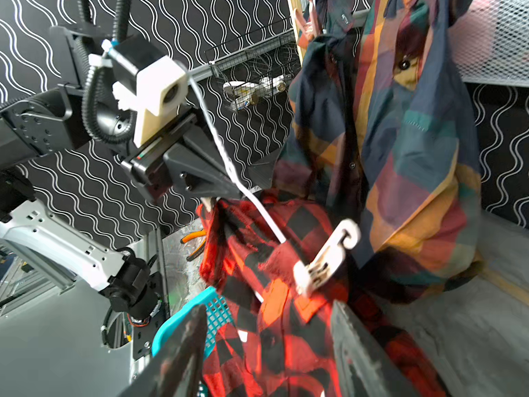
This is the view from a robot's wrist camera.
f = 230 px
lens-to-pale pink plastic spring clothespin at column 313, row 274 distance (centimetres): 19.0
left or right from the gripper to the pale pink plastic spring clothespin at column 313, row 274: right
